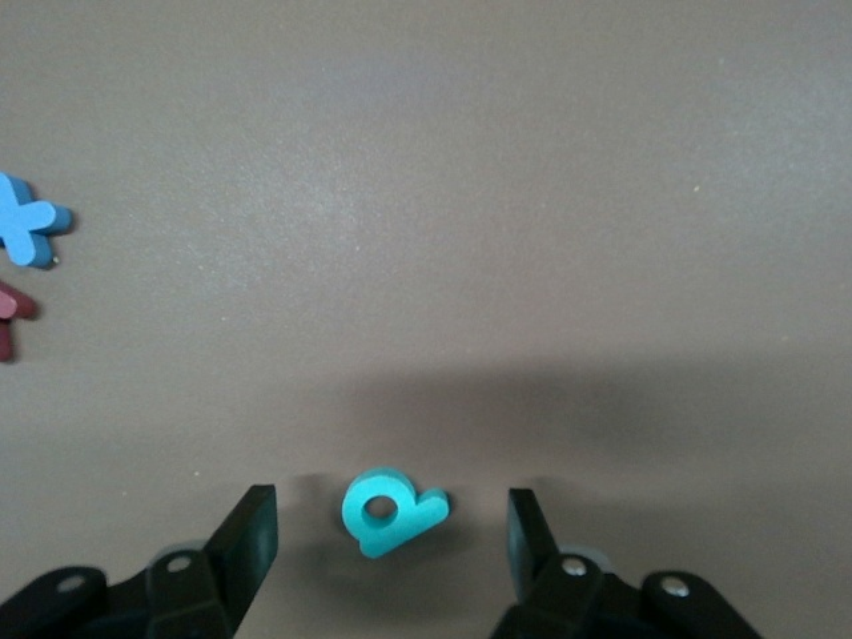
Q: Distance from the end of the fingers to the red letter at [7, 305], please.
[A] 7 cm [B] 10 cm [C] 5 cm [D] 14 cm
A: [D] 14 cm
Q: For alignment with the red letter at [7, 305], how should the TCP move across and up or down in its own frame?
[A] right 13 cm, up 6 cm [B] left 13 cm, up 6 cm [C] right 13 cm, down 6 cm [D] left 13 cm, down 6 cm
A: [B] left 13 cm, up 6 cm
